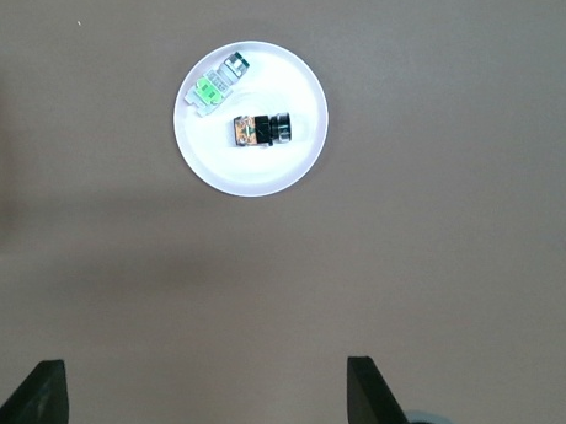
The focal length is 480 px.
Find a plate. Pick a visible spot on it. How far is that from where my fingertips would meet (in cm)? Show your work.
Where the fingertips would meet: pixel (206, 366), depth ~ 16.4 cm
Plate: pixel (279, 84), depth ~ 57.5 cm
Ahead = object depth - fingertip depth = 57.5 - 16.4 = 41.1 cm
Right of the fingertips ~ 6.1 cm
Down from the fingertips ~ -19.2 cm
Total distance = sqrt(ahead**2 + right**2 + down**2) = sqrt(41.1**2 + 6.1**2 + (-19.2)**2) = 45.8 cm
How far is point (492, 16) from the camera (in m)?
0.560
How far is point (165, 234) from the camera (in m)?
0.614
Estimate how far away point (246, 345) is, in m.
0.632
